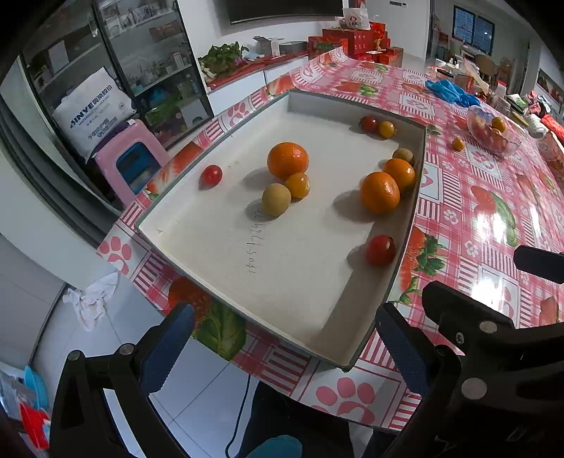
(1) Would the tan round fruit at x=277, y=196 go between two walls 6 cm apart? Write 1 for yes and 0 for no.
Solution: 1
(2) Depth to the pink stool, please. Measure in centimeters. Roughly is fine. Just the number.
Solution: 77
